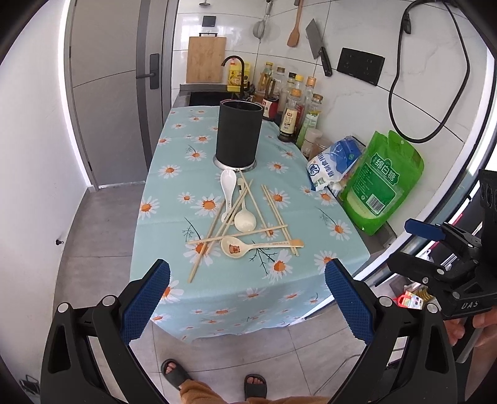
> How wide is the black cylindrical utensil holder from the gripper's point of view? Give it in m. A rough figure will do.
0.10 m
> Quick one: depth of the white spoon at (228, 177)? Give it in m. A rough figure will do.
0.43 m
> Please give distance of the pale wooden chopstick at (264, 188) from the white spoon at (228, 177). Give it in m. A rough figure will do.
0.09 m
